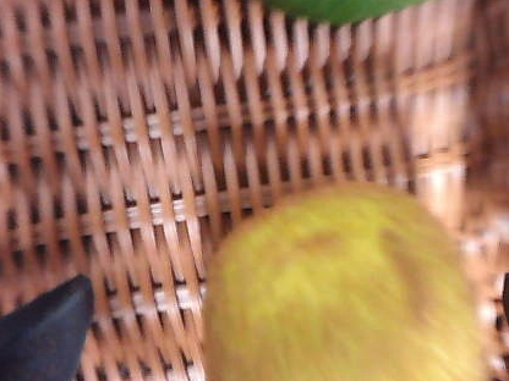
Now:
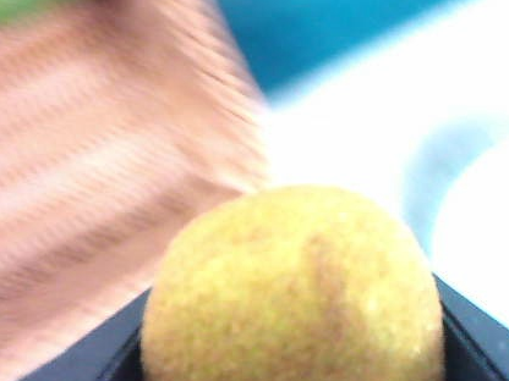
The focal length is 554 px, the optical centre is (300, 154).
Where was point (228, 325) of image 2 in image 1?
moved
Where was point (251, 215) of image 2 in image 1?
moved
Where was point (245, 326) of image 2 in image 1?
moved
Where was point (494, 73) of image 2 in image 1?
out of view
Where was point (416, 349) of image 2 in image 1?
moved
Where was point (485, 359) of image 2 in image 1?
on the gripper
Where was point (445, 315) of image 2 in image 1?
on the gripper
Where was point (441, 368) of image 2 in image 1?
on the gripper
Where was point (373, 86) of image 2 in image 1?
out of view
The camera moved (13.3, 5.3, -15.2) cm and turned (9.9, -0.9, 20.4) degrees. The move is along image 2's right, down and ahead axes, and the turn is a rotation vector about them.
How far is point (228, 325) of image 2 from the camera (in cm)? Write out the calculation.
Same point in image 1: it moved, so can't triangulate
Estimated depth ≈ 7.8 cm
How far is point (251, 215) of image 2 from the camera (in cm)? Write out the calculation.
Same point in image 1: it moved, so can't triangulate
Estimated depth ≈ 9.1 cm
